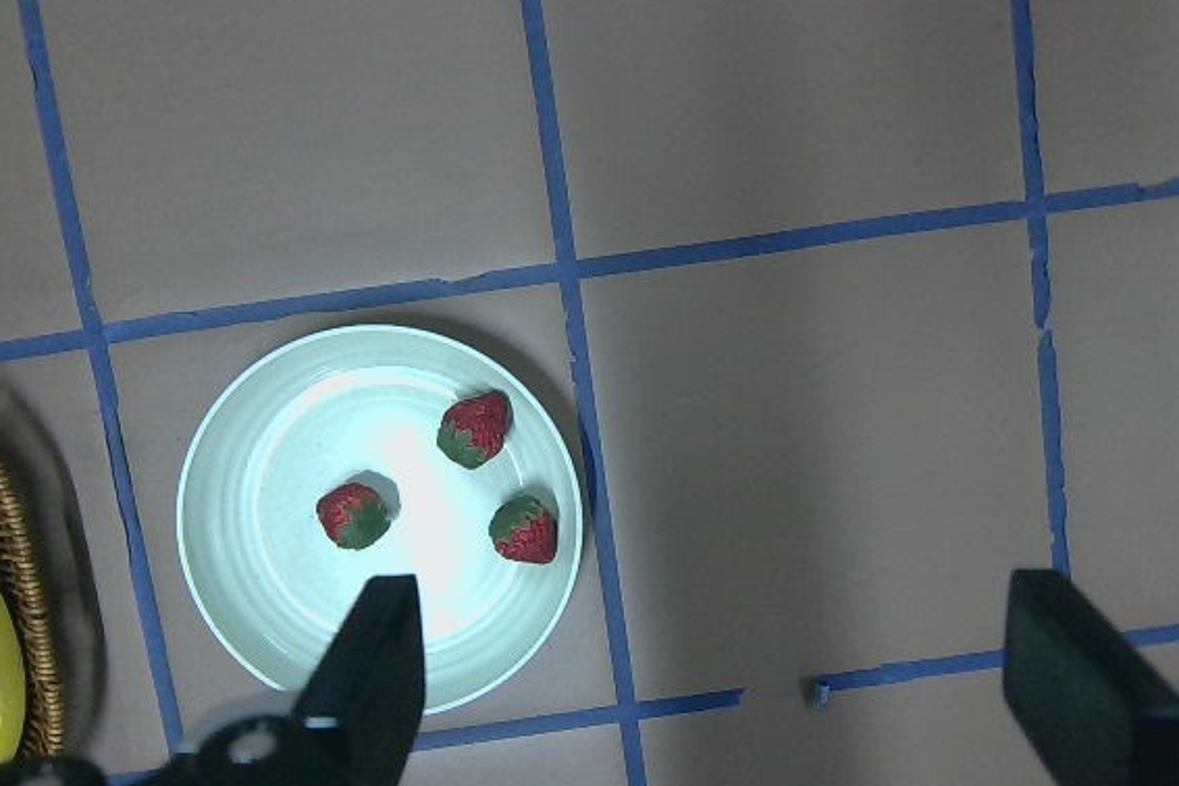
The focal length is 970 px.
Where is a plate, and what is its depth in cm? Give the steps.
Pixel: (346, 404)
Edges: (182, 481), (580, 546)
Apparent size = √((580 − 182)² + (546 − 481)²) = 403 px
Real size ≈ 19.6 cm
Distance from the camera = focal length × real size ÷ apparent size = 970 × 19.6 ÷ 403 = 47.2 cm
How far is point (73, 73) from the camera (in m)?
0.464
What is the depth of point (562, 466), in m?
0.484
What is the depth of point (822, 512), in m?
0.505
